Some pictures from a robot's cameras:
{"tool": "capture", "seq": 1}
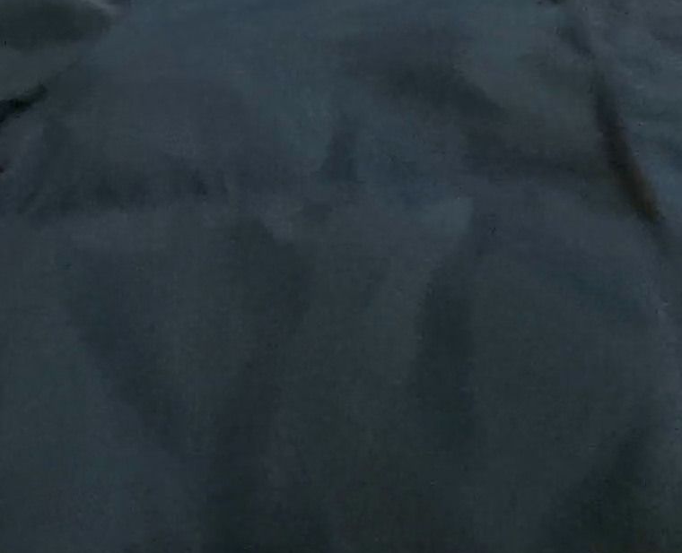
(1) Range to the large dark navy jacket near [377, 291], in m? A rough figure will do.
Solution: ~0.18 m
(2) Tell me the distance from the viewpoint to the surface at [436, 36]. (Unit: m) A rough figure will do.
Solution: ~0.24 m
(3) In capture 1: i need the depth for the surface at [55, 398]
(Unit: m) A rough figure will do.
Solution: ~0.16 m
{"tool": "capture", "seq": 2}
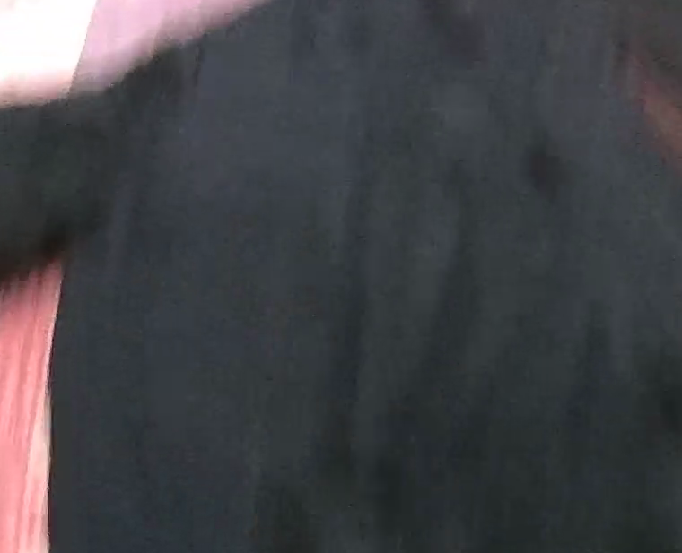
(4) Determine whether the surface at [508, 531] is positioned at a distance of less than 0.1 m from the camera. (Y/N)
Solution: N
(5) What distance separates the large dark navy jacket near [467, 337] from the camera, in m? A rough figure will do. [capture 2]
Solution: ~0.24 m
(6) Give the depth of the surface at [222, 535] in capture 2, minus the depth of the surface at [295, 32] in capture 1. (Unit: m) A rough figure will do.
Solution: -0.04 m
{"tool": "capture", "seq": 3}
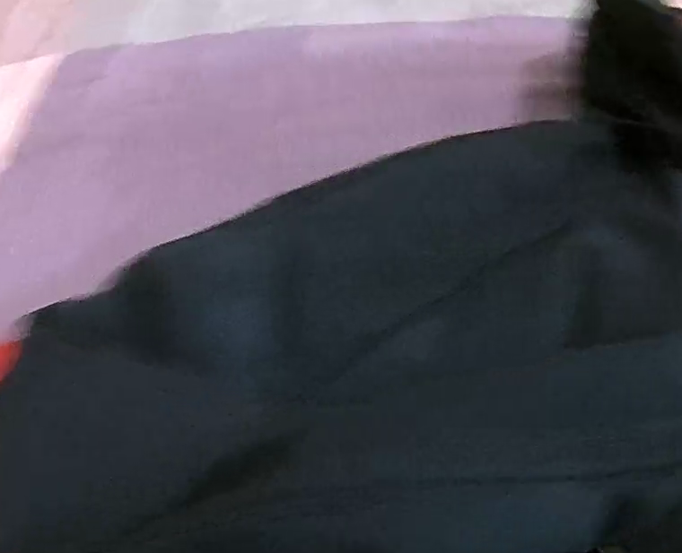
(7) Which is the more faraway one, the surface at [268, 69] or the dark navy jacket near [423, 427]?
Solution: the surface at [268, 69]
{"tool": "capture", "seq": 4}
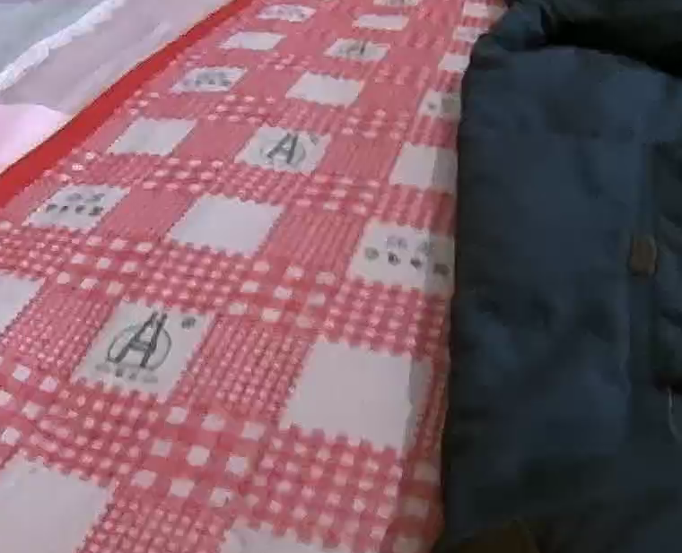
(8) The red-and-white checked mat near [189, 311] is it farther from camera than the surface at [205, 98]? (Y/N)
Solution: N
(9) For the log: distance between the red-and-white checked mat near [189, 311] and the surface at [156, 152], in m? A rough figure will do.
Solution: ~0.11 m
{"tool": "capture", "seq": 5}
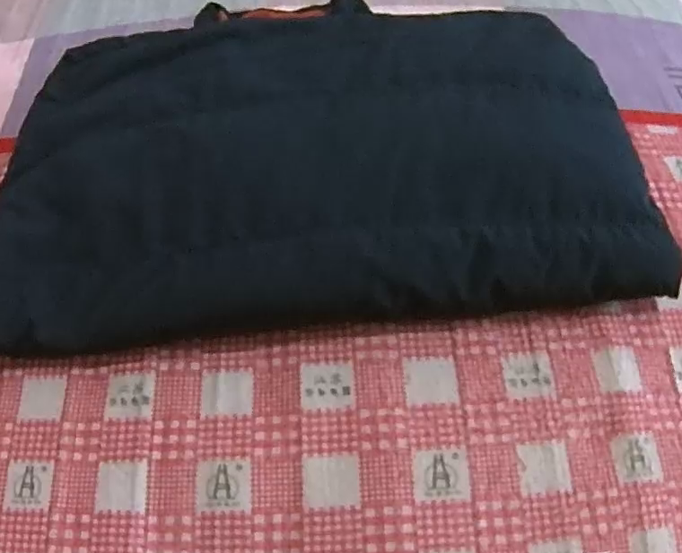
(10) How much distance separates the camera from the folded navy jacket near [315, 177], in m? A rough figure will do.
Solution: ~0.41 m
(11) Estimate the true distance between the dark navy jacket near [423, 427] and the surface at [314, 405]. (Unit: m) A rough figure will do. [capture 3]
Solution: ~0.02 m
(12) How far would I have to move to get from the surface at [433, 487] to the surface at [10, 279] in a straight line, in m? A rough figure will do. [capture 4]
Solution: ~0.16 m
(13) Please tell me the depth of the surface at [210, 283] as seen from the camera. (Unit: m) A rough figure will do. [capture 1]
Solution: ~0.18 m
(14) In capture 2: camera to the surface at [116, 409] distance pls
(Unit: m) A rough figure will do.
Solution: ~0.24 m
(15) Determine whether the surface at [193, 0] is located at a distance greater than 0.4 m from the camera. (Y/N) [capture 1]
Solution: N
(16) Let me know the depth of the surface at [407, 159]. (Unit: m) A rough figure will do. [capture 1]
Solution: ~0.21 m
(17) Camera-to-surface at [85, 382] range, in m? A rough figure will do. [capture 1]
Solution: ~0.16 m
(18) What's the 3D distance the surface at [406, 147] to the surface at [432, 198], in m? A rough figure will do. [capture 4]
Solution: ~0.04 m
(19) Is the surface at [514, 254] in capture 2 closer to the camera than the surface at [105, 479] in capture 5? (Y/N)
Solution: Y
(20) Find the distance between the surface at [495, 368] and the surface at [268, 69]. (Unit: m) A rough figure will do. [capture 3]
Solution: ~0.16 m
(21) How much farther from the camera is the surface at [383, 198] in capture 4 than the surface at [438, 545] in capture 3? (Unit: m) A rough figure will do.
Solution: 0.14 m
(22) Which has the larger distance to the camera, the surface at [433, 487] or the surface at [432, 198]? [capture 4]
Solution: the surface at [432, 198]
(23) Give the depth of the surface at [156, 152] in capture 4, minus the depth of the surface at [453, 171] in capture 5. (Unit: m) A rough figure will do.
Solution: -0.14 m
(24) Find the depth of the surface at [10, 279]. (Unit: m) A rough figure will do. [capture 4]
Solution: ~0.20 m
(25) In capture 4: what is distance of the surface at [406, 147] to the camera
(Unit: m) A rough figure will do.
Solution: ~0.27 m
